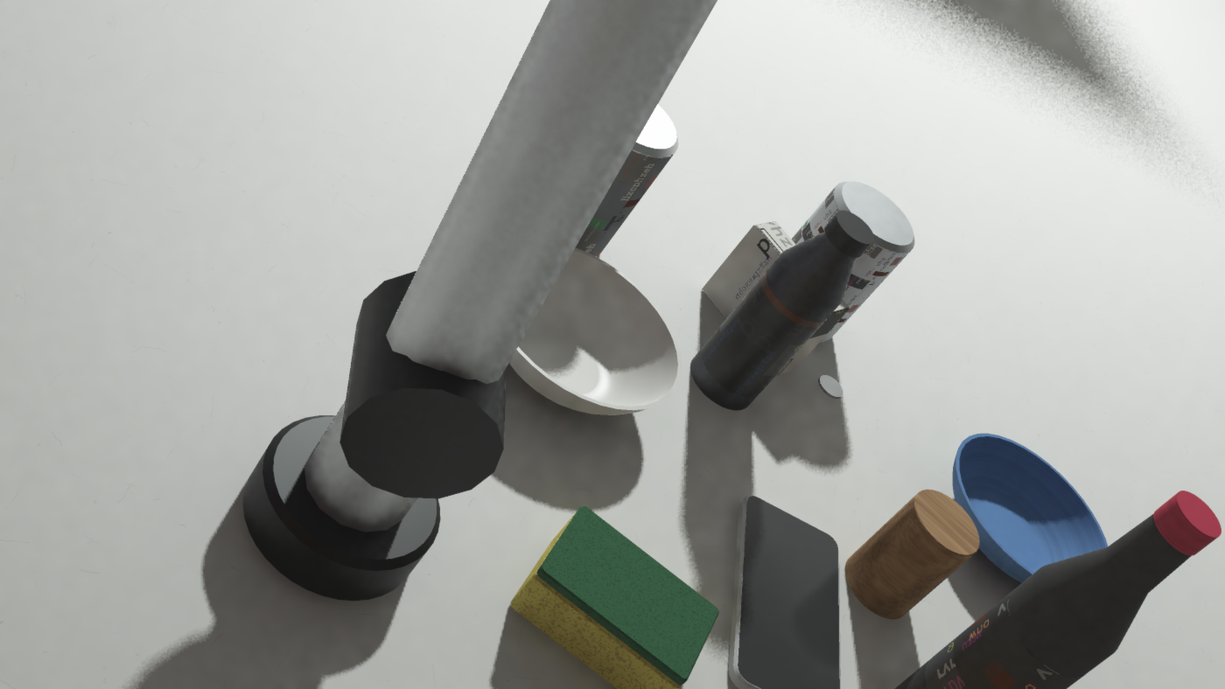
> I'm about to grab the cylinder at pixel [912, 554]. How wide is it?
The cylinder at pixel [912, 554] measures 0.050m across.
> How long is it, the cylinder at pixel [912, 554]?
The span of the cylinder at pixel [912, 554] along its longest direction is 0.089m.
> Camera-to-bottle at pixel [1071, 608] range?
The bottle at pixel [1071, 608] appears at a camera distance of 0.801m.
